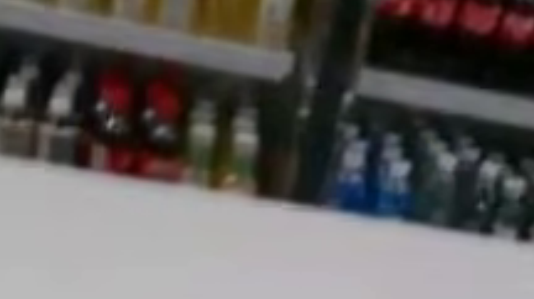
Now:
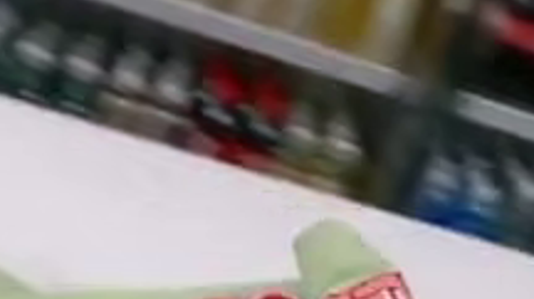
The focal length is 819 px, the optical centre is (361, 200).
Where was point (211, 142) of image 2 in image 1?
[109, 153]
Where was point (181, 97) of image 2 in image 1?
[72, 111]
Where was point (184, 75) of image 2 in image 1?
[74, 87]
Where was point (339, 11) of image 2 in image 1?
[226, 1]
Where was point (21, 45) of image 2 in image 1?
out of view
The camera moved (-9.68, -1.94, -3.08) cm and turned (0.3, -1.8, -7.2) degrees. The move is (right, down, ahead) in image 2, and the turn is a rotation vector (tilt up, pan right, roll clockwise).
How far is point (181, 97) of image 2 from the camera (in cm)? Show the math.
In image 1: (72, 111)
Lens distortion: small
Corrected for the turn = (72, 111) rotated by (-0.3, 1.8, 7.2) degrees = (114, 83)
Disparity in x = 114 - 181 = -67 px
Pixels from centre = 114 - 361 = -247 px
Depth = (focal length * move right - pixels from centre * move ahead) / disparity = (819 * (-9.68) - (-247) * (-3.08)) / (-67) = (-7927.92 - 760.76) / (-67) = -8688.68 / (-67) = 129.7 cm
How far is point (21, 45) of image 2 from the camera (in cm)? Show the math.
In image 1: out of view, so can't triangulate
Depth by eye: about 126.8 cm
